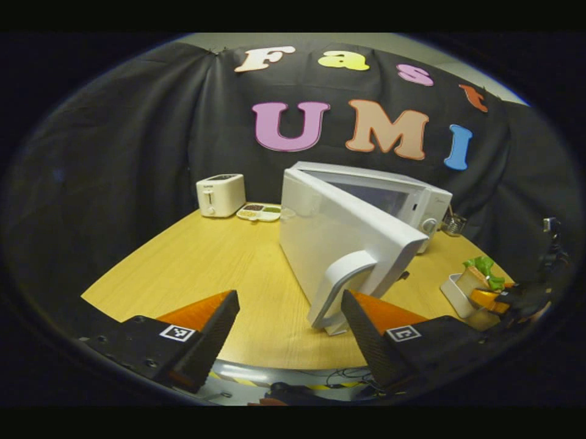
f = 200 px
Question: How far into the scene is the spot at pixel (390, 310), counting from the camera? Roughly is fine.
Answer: 11 centimetres.

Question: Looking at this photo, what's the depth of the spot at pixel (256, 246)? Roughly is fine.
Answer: 48 centimetres.

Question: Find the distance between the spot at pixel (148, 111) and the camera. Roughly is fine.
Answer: 47 centimetres.

